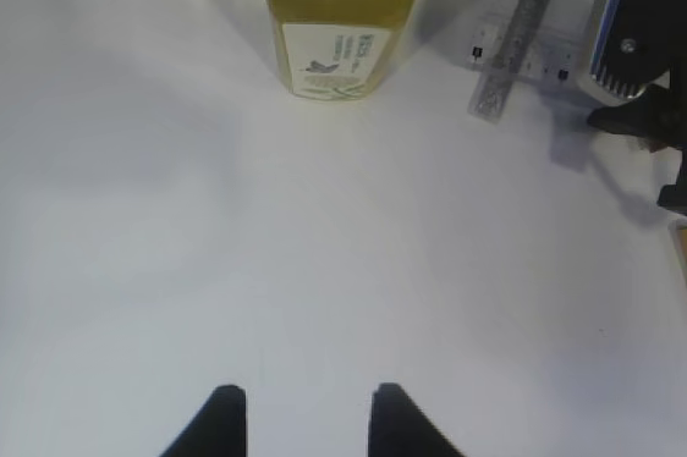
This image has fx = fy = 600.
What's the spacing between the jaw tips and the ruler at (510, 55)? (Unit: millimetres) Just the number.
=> 305
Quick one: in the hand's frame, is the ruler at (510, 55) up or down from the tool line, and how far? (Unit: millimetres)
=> 62 up
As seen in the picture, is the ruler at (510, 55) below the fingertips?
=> no
